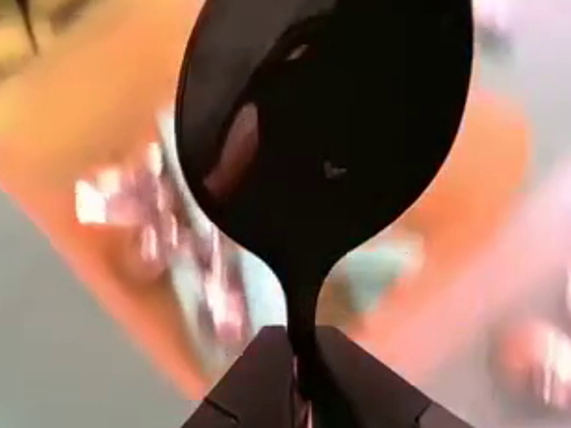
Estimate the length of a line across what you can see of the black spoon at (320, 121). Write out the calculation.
Actual span ≈ 4.3 cm
Opposite edges: (191, 39), (424, 187)
Span in the image = √((424 - 191)² + (187 - 39)²) = 276 px
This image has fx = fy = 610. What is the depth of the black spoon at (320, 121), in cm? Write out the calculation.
Distance from the camera = focal length × actual span / span in the image = 610 × 4.3 / 276 = 9.5 cm
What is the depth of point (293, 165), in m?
0.096
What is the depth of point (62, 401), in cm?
33.8
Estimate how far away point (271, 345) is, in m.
0.095
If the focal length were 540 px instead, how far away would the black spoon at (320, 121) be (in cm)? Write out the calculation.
Distance from the camera = focal length × actual span / span in the image = 540 × 4.3 / 276 = 8.4 cm
